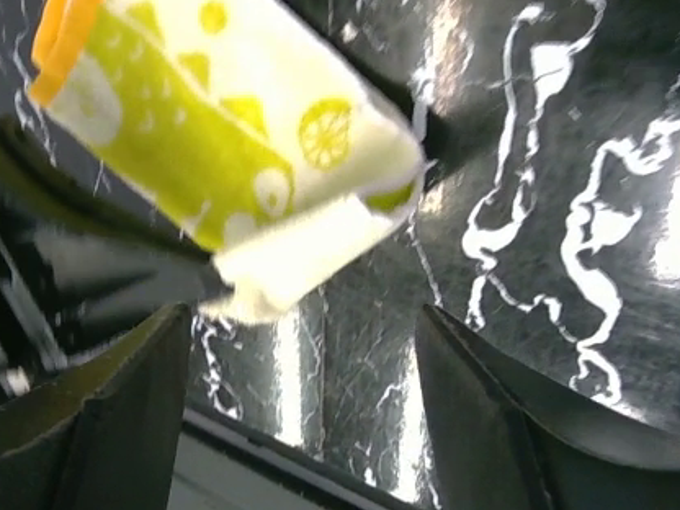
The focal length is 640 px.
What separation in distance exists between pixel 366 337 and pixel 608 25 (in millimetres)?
182

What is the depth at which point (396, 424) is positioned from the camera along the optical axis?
0.347 m

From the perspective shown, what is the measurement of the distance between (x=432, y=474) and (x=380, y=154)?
7.30 inches

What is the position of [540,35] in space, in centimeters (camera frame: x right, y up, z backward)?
(6.8, 7.5, -22.0)

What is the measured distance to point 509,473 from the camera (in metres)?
0.083

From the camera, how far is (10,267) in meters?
0.238

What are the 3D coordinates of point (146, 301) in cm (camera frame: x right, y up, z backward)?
(-8.4, -2.0, -27.3)

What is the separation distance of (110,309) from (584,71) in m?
0.205

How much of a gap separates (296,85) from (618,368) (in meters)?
0.175

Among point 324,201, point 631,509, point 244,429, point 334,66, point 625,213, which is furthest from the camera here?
point 244,429

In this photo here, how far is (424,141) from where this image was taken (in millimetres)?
260

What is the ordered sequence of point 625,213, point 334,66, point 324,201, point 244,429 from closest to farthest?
1. point 625,213
2. point 334,66
3. point 324,201
4. point 244,429

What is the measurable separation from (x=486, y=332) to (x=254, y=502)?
25.0 centimetres

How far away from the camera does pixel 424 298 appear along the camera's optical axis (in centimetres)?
29.8

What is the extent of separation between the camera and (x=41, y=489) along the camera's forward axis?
6.6 centimetres

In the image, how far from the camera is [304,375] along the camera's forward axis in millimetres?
367

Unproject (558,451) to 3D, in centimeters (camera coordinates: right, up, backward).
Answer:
(2.3, -2.0, -6.8)

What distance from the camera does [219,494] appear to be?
0.473 metres

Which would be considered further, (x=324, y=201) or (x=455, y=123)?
(x=324, y=201)

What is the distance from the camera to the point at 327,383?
0.360m

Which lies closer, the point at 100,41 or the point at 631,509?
the point at 631,509

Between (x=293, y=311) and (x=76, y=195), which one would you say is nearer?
(x=76, y=195)

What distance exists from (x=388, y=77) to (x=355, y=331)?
0.133 meters
